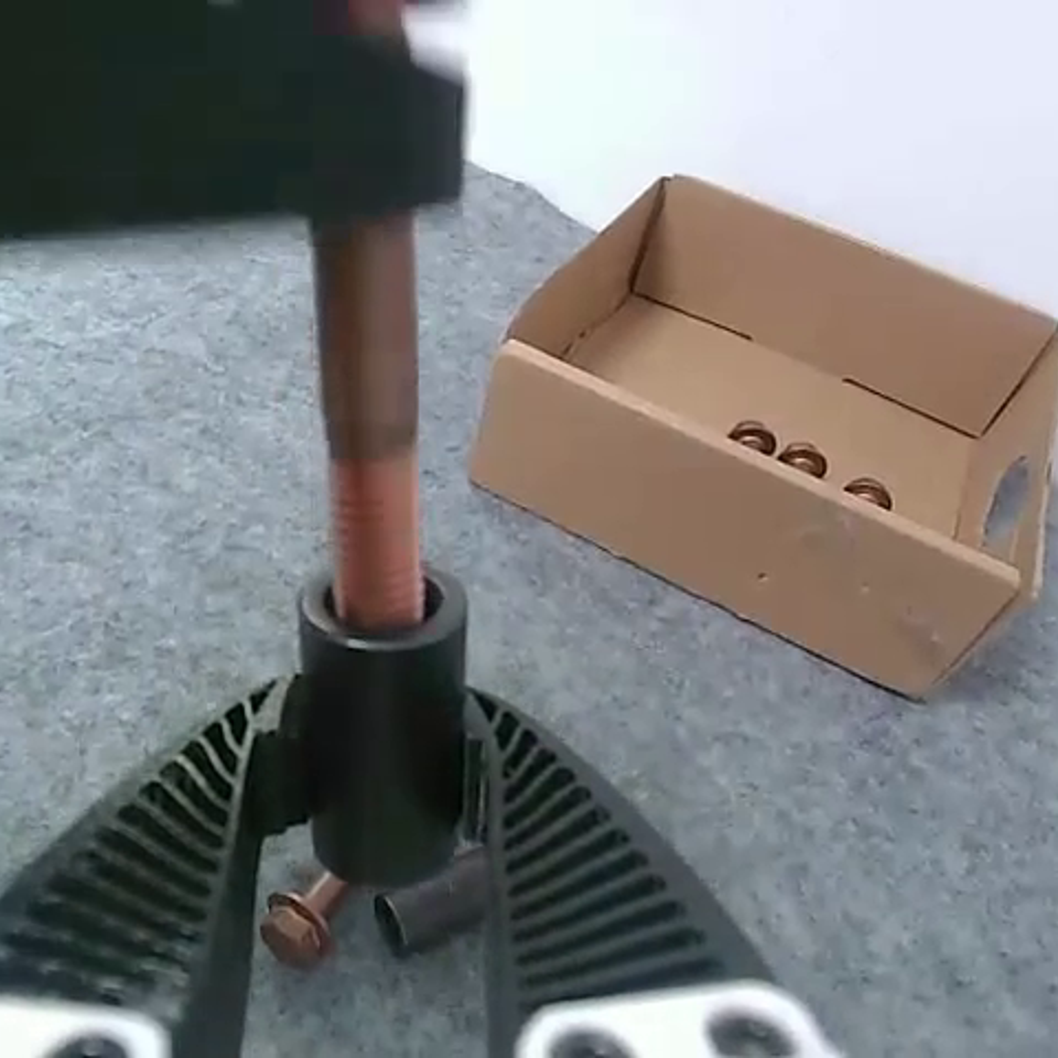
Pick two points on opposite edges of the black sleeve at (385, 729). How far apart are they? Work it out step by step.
Real span: about 2.2 cm
Edge pixels: (278, 728), (463, 731)
Span in pixels = sqrt((463 - 278)^2 + (731 - 728)^2) = 185 px
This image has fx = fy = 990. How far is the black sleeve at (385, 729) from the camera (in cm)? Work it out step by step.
Depth = focal length * real span / span in pixels = 990 * 2.2 / 185 = 11.8 cm
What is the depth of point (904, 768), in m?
0.338
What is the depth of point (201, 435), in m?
0.393
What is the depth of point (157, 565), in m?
0.346
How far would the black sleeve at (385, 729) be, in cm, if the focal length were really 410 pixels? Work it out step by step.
Depth = focal length * real span / span in pixels = 410 * 2.2 / 185 = 4.9 cm
